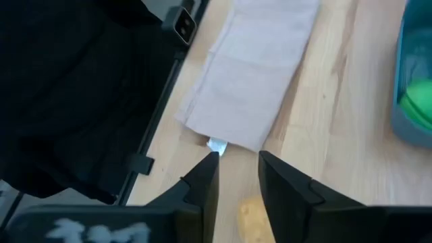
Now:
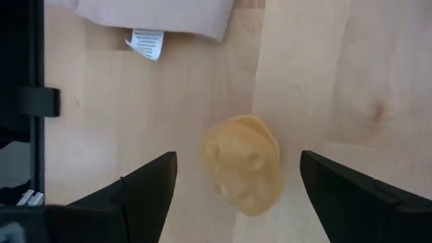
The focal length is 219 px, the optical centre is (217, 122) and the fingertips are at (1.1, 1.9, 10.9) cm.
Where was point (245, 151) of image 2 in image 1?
[263, 215]
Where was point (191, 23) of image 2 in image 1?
[243, 142]
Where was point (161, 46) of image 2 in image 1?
[224, 149]
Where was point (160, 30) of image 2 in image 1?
[226, 141]
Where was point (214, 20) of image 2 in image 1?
[255, 142]
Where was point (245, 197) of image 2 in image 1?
[259, 241]
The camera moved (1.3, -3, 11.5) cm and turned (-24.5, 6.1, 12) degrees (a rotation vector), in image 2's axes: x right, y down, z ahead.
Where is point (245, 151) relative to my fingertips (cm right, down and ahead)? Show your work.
In image 1: (263, 215)
Lens distortion: small
Corrected for the turn = (263, 215) rotated by (24.5, -6.1, -12) degrees = (244, 108)
Shift in y = 108 - 151 = -43 px
Pixels from centre = 108 - 122 = -14 px
Depth = (focal length * move down - pixels from centre * move ahead) / shift = (219 * (-3) - (-14) * 11.5) / (-43) = (-657 - (-161)) / (-43) = -496 / (-43) = 11.5 cm
Right of the camera = (x - centre x) * depth / focal length = (245 - 217) * 11.5 / 219 = 1.5 cm
Down from the camera = (y - centre y) * depth / focal length = (151 - 122) * 11.5 / 219 = 1.5 cm
From the fingertips = (right, down, depth) - fingertips = (1.5, 1.5, 11.5) - (1.1, 1.9, 10.9) = (0.4, -0.4, 0.6) cm
Between the fingers? maybe
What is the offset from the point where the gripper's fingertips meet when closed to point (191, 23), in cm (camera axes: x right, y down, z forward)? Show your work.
In image 1: (243, 142)
Lens distortion: small
Corrected for the turn = (243, 142) rotated by (24.5, -6.1, -12) degrees = (214, 42)
Shift in x = 214 - 191 = 23 px
Pixels from centre = 214 - 217 = -3 px
Depth = (focal length * move right - pixels from centre * move ahead) / shift = (219 * 1.3 - (-3) * 11.5) / 23 = (284.7 - (-34.5)) / 23 = 319.2 / 23 = 13.9 cm
Right of the camera = (x - centre x) * depth / focal length = (191 - 217) * 13.9 / 219 = -1.7 cm
Down from the camera = (y - centre y) * depth / focal length = (23 - 122) * 13.9 / 219 = -6.3 cm
From the fingertips = (right, down, depth) - fingertips = (-1.7, -6.3, 13.9) - (1.1, 1.9, 10.9) = (-2.8, -8.2, 3.0) cm
Between the fingers? no
